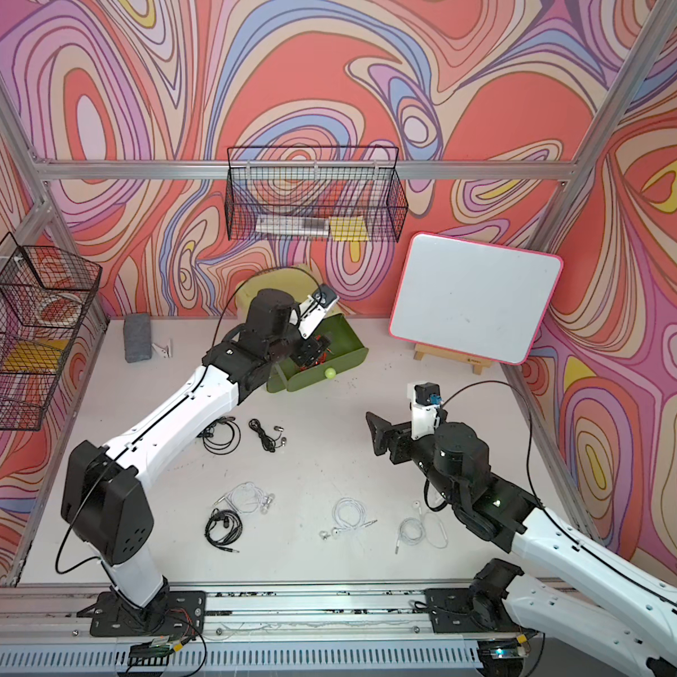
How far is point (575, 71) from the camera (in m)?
0.784
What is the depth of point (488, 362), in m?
1.057
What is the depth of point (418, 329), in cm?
106.4
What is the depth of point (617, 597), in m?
0.458
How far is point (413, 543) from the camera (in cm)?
83.1
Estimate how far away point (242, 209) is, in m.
1.008
